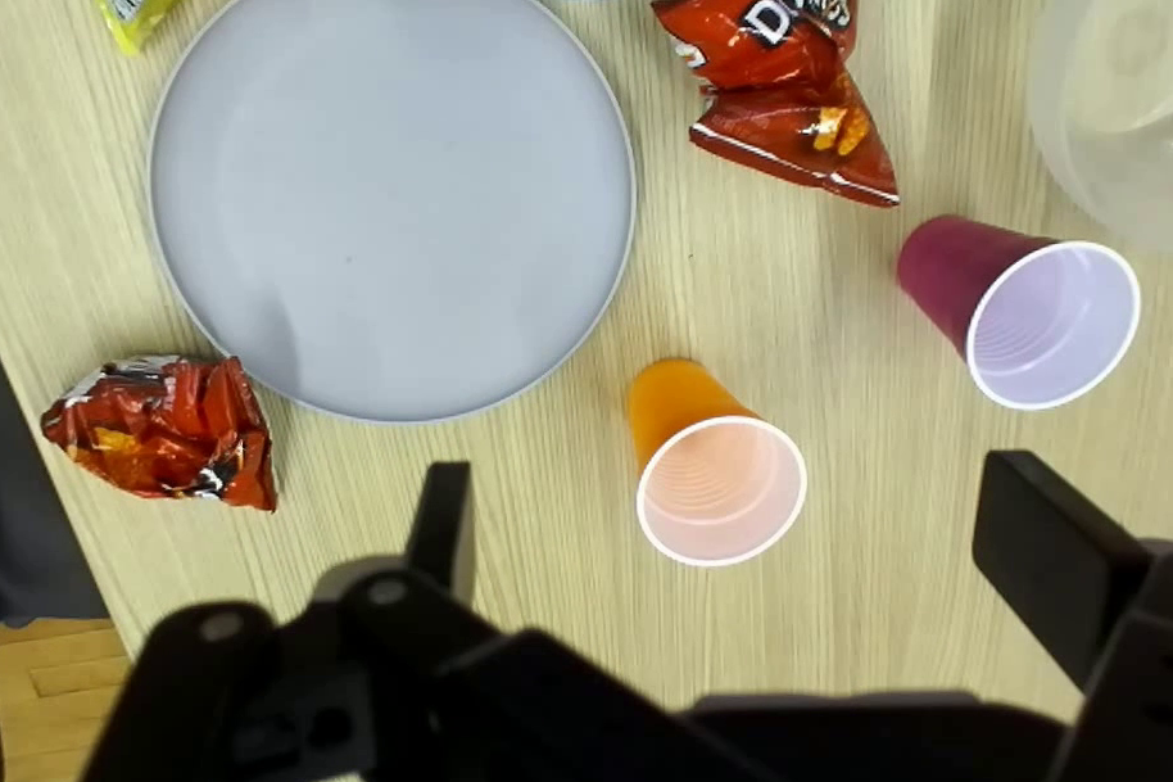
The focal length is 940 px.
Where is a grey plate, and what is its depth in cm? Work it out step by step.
Position in the image: (393, 193)
Edge pixels: (149, 186), (634, 186)
Size in the image = 634 - 149 = 485 px
Actual size ≈ 26.8 cm
Depth = focal length · actual size / size in the image = 940 · 26.8 / 485 = 51.9 cm
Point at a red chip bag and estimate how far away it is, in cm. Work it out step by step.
Position in the image: (163, 430)
Edge pixels: (43, 413), (271, 437)
Size in the image = √((271 - 43)² + (437 - 413)²) = 229 px
Actual size ≈ 12.2 cm
Depth = focal length · actual size / size in the image = 940 · 12.2 / 229 = 50.1 cm
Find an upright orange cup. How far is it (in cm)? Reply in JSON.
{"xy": [664, 416], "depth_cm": 52.2}
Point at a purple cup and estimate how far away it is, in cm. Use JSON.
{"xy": [952, 278], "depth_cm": 51.0}
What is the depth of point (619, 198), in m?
0.541
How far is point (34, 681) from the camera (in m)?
1.654
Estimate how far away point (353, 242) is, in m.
0.538
